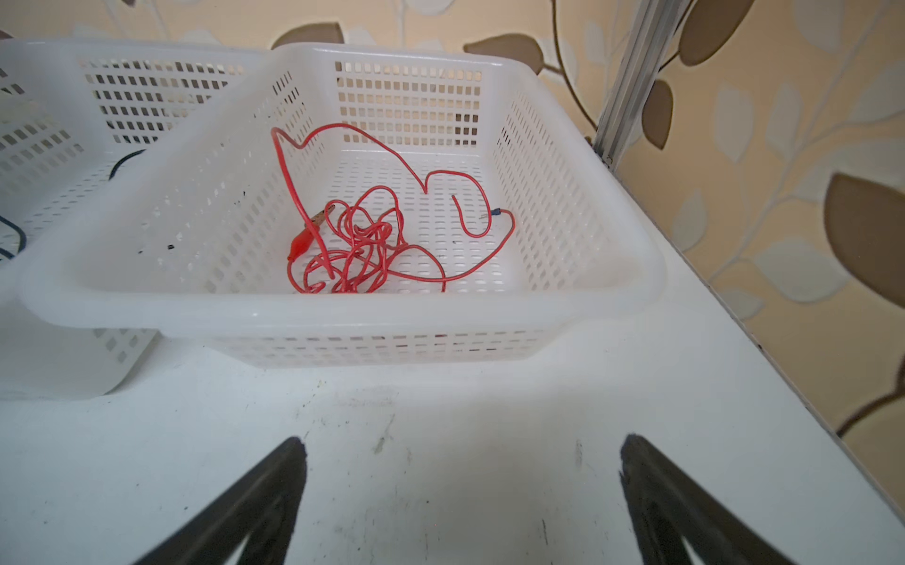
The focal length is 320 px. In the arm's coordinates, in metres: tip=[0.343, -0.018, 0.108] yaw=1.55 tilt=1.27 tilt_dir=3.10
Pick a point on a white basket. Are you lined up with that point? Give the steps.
White basket: pixel (466, 112)
Going straight down, the gripper lands at: (446, 524)
Gap right in the image ≈ 0.010 m
Gap up in the image ≈ 0.368 m
Image right, in the arm's axes = (cos(yaw), sin(yaw)) = (cos(1.55), sin(1.55)) = (0.021, 1.000)
Image up, in the arm's axes = (-sin(yaw), cos(yaw)) = (-1.000, 0.021)
Move = gap right × image right + gap up × image up = 0.010 × (0.021, 1.000) + 0.368 × (-1.000, 0.021) = (-0.368, 0.018) m
Goal = tip + move = (0.343, -0.018) + (-0.368, 0.018) = (-0.025, 0.000) m
Length of the move = √((-0.368)² + 0.018²) = 0.368 m
Lined up (within 0.02 m)? 0.368 ≥ 0.02, so no
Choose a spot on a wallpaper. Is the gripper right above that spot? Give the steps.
Wallpaper: pixel (761, 167)
Going straight down, the gripper lands at: (446, 524)
Gap right in the image ≈ 0.291 m
Gap up in the image ≈ 0.250 m
Image right, in the arm's axes = (cos(yaw), sin(yaw)) = (cos(1.55), sin(1.55)) = (0.021, 1.000)
Image up, in the arm's axes = (-sin(yaw), cos(yaw)) = (-1.000, 0.021)
Move = gap right × image right + gap up × image up = 0.291 × (0.021, 1.000) + 0.250 × (-1.000, 0.021) = (-0.244, 0.296) m
Goal = tip + move = (0.343, -0.018) + (-0.244, 0.296) = (0.099, 0.278) m
Length of the move = √((-0.244)² + 0.296²) = 0.384 m
Lined up (within 0.02 m)? 0.384 ≥ 0.02, so no
